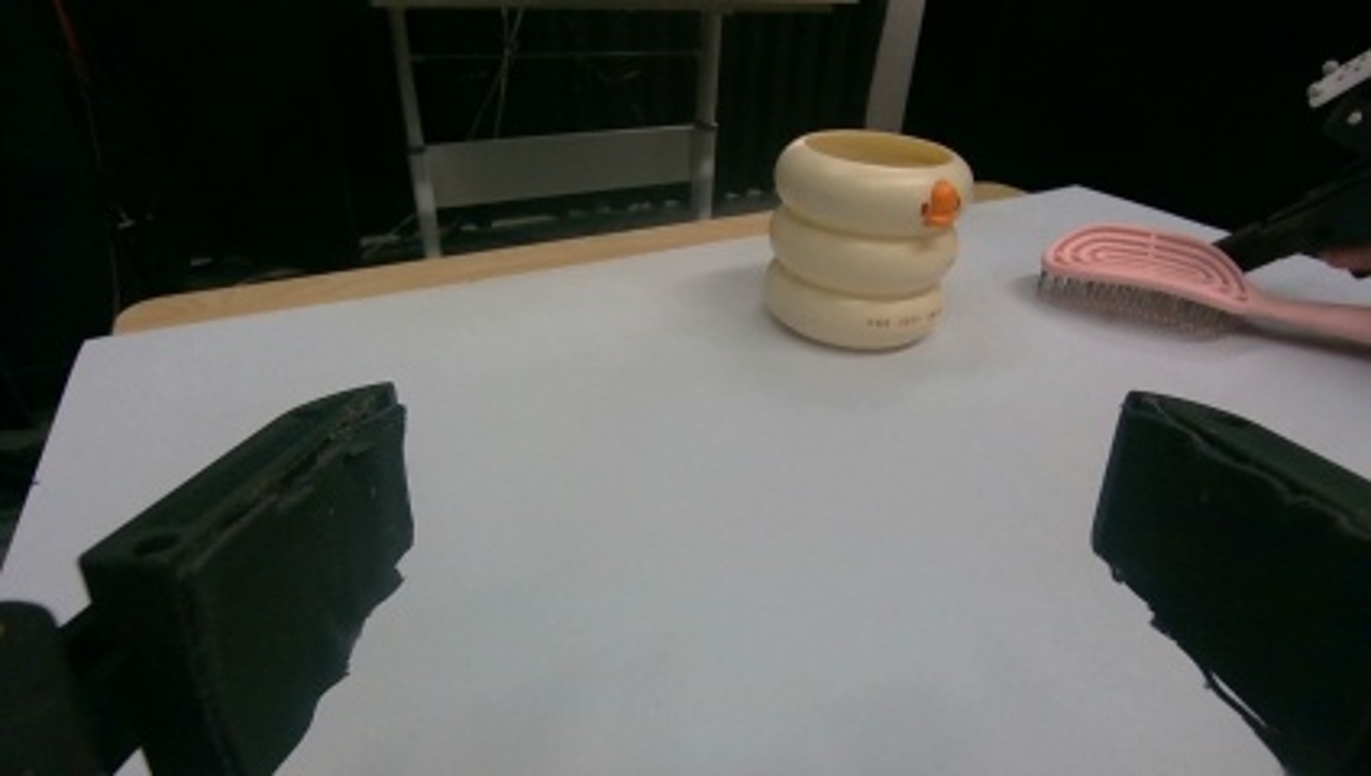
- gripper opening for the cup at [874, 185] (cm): 9.8
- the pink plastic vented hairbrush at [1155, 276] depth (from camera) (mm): 430
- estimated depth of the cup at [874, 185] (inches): 13.2
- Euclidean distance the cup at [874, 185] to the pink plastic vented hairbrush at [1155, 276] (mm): 222
